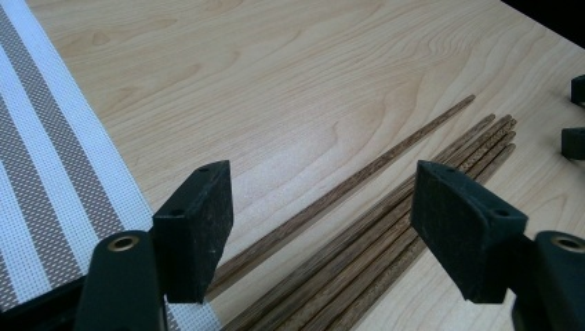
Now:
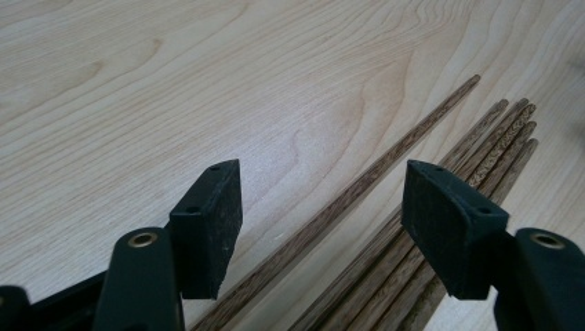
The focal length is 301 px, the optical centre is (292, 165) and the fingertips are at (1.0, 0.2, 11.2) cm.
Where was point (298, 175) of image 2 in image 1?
[338, 150]
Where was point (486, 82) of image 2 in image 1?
[479, 100]
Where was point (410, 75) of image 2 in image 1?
[421, 91]
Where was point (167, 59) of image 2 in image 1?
[244, 66]
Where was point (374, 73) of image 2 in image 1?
[394, 88]
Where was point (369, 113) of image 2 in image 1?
[388, 115]
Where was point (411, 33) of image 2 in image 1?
[424, 61]
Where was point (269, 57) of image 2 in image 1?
[316, 70]
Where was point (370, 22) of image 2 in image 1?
[392, 50]
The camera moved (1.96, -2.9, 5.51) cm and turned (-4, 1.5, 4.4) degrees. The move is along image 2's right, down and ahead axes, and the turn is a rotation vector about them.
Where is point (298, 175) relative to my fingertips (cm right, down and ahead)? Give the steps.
Same point in image 1: (338, 150)
Lens distortion: small
Corrected for the turn = (338, 150) rotated by (4, -1.5, -4.4) degrees = (328, 126)
Shift in y = 126 - 175 = -49 px
Pixels from centre = 126 - 165 = -39 px
Depth = (focal length * move down - pixels from centre * move ahead) / shift = (301 * (-2.9) - (-39) * 5.51) / (-49) = (-872.9 - (-214.89)) / (-49) = -658.01 / (-49) = 13.4 cm
Right of the camera = (x - centre x) * depth / focal length = (298 - 292) * 13.4 / 301 = 0.3 cm
Down from the camera = (y - centre y) * depth / focal length = (175 - 165) * 13.4 / 301 = 0.4 cm
From the fingertips = (right, down, depth) - fingertips = (0.3, 0.4, 13.4) - (1.0, 0.2, 11.2) = (-0.7, 0.2, 2.2) cm
Between the fingers? no
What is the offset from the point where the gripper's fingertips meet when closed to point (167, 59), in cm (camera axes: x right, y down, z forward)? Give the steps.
Same point in image 1: (244, 66)
Lens distortion: small
Corrected for the turn = (244, 66) rotated by (4, -1.5, -4.4) degrees = (226, 46)
Shift in x = 226 - 167 = 59 px
Pixels from centre = 226 - 292 = -66 px
Depth = (focal length * move right - pixels from centre * move ahead) / shift = (301 * 1.96 - (-66) * 5.51) / 59 = (589.96 - (-363.66)) / 59 = 953.62 / 59 = 16.2 cm
Right of the camera = (x - centre x) * depth / focal length = (167 - 292) * 16.2 / 301 = -6.7 cm
Down from the camera = (y - centre y) * depth / focal length = (59 - 165) * 16.2 / 301 = -5.7 cm
From the fingertips = (right, down, depth) - fingertips = (-6.7, -5.7, 16.2) - (1.0, 0.2, 11.2) = (-7.7, -5.9, 5.0) cm
Between the fingers? no
